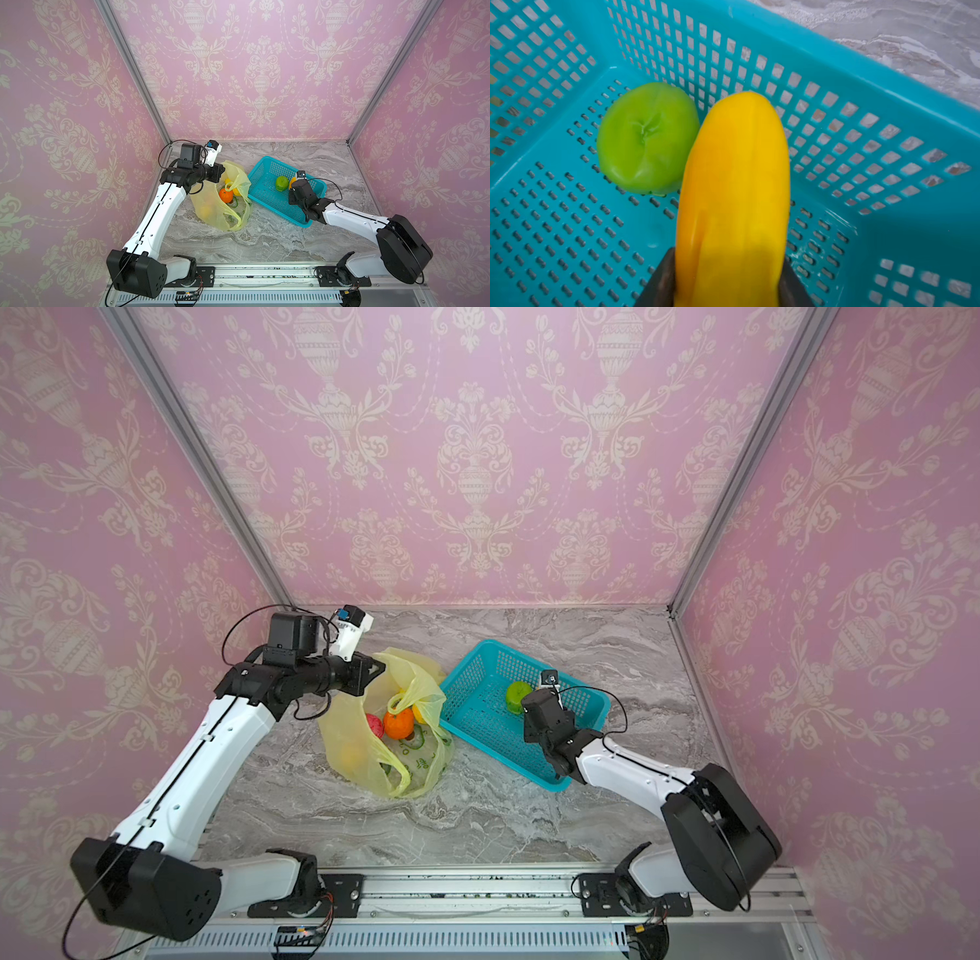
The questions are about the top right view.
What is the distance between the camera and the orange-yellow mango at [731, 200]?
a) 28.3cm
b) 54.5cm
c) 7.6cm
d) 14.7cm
c
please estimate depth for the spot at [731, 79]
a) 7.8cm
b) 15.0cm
b
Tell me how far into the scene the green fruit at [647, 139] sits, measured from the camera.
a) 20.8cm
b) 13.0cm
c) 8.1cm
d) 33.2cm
b
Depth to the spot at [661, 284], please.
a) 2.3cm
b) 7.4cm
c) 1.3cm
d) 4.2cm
b
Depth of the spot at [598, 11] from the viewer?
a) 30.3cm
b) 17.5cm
b
